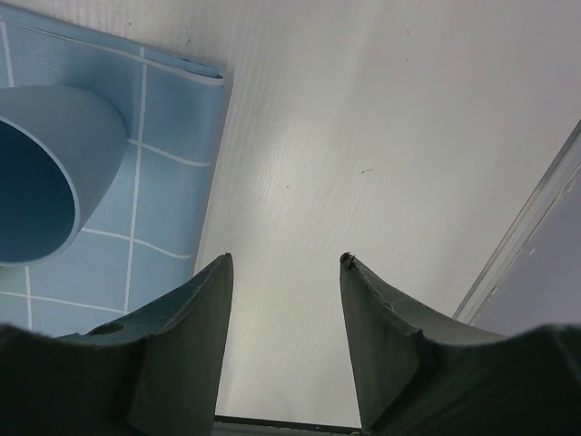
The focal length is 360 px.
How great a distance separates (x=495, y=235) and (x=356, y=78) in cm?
19.1

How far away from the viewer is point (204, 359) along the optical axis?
0.10 m

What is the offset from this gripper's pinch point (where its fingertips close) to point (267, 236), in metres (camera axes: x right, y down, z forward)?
(-0.018, -0.002, 0.148)

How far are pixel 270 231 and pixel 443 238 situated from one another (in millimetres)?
152

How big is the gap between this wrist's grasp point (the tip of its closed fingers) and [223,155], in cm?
13.6

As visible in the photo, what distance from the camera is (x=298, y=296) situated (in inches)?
13.09

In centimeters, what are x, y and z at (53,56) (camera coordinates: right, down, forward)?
(-14.8, -10.1, 21.8)

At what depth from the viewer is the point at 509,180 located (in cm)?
28.6

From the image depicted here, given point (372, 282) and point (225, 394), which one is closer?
point (372, 282)

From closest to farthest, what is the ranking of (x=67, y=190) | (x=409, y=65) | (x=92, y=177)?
1. (x=92, y=177)
2. (x=67, y=190)
3. (x=409, y=65)

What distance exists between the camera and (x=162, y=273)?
30.2 cm

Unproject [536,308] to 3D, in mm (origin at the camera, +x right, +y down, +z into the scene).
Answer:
(246, 89, 350)

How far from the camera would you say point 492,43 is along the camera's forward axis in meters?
0.23

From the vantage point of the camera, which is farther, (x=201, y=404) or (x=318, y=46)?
(x=318, y=46)

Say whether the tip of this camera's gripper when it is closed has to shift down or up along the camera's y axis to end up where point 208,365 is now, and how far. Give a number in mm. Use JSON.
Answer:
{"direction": "down", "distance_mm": 25}

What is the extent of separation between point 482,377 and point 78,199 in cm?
16.3

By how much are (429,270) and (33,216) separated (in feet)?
1.00

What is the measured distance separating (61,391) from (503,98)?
0.975ft

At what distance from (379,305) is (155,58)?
20.8 cm

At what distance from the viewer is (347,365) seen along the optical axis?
388 millimetres

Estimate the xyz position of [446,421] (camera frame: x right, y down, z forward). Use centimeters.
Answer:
(2.5, 3.3, 5.7)

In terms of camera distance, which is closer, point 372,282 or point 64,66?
point 372,282

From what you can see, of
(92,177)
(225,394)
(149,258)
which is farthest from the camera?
(225,394)

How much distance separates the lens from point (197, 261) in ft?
1.00

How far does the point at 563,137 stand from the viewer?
270 mm

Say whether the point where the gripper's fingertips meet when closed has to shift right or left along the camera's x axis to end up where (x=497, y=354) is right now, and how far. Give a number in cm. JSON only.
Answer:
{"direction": "right", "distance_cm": 2.7}

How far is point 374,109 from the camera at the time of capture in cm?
25.1
